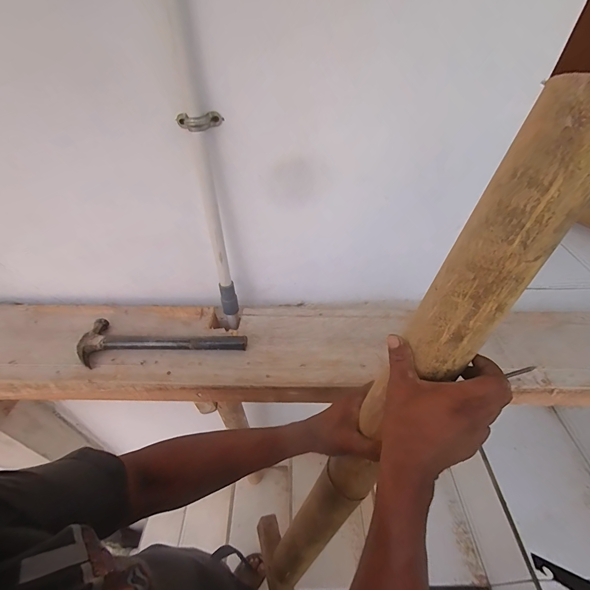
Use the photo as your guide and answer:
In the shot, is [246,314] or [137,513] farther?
[246,314]

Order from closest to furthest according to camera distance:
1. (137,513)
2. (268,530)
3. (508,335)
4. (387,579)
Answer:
(387,579) < (137,513) < (508,335) < (268,530)

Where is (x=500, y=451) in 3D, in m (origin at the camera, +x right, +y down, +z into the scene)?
(0.535, 0.407, 0.800)

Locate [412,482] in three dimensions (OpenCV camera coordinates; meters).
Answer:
(0.103, 0.165, 0.271)

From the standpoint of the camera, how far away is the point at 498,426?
830 mm

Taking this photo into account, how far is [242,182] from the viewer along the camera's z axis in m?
0.56

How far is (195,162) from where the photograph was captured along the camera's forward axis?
52.9 cm

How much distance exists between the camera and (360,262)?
2.244ft

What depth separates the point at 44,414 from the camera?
41.94 inches

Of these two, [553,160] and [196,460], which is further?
[196,460]

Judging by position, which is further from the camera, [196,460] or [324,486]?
[324,486]

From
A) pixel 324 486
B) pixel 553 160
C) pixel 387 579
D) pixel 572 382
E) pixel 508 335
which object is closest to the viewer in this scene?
pixel 553 160

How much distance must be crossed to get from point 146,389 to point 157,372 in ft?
0.13

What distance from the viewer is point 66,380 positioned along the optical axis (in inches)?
21.08

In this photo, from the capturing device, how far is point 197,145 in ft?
1.61

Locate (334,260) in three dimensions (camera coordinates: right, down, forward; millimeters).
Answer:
(87, -77, 682)

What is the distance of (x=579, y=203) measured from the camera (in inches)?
9.07

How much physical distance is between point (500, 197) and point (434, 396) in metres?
0.18

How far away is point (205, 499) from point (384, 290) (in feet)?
3.87

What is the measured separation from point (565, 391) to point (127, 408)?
1222 millimetres

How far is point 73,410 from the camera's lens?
1.01 meters

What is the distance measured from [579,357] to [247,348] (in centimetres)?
61.7

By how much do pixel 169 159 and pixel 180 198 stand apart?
0.09m
